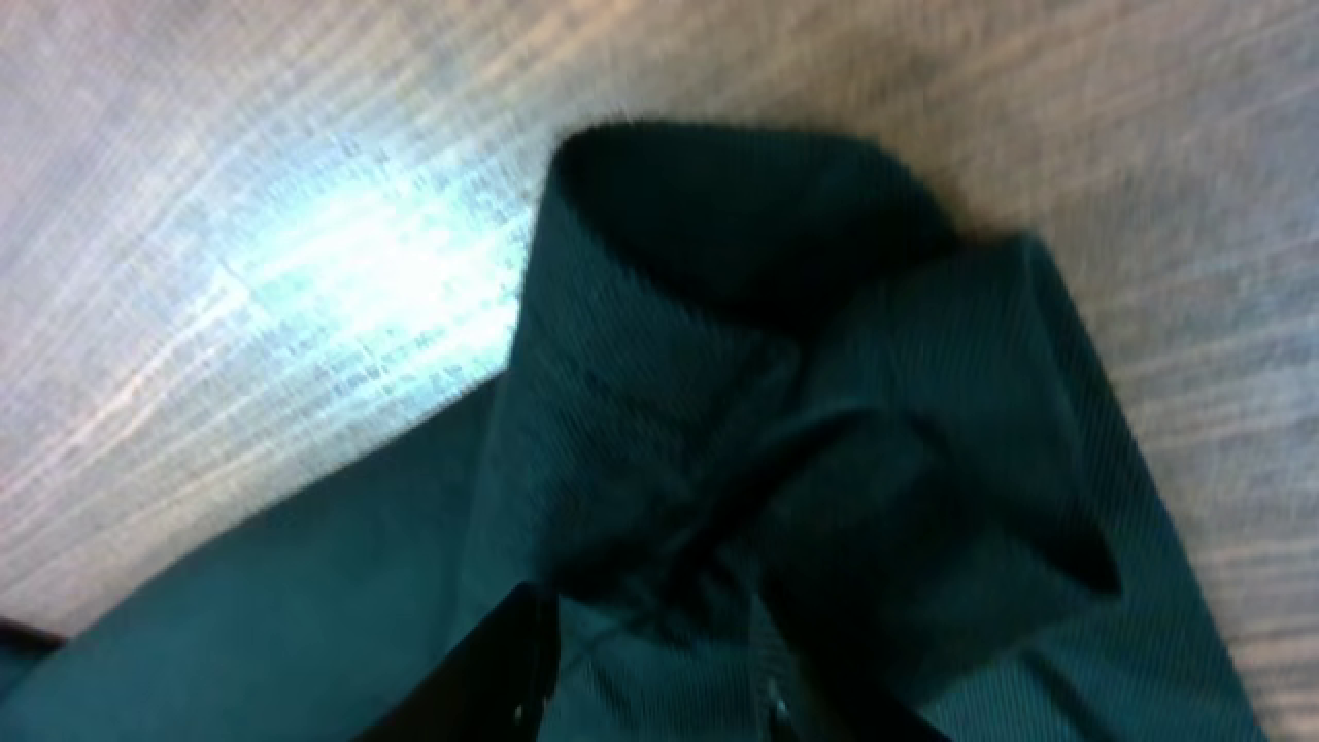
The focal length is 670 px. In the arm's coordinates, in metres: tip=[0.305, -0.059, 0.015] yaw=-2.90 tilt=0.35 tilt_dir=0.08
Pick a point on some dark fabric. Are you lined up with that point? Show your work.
Dark fabric: pixel (790, 452)
Spot straight below the gripper: (683, 554)
Offset right in the image ≈ 0.014 m
Offset up in the image ≈ 0.021 m
Image right, in the arm's axes = (cos(yaw), sin(yaw)) = (cos(-2.90), sin(-2.90)) = (-0.971, -0.239)
Image up, in the arm's axes = (-sin(yaw), cos(yaw)) = (0.239, -0.971)
Move = offset right · image right + offset up · image up = 0.014 · (-0.971, -0.239) + 0.021 · (0.239, -0.971) = (-0.009, -0.024) m
Goal = tip + move = (0.305, -0.059) + (-0.009, -0.024) = (0.296, -0.083) m
Length of the move = √((-0.009)² + (-0.024)²) = 0.026 m
Lined up (within 0.02 m)? 0.026 ≥ 0.02, so no
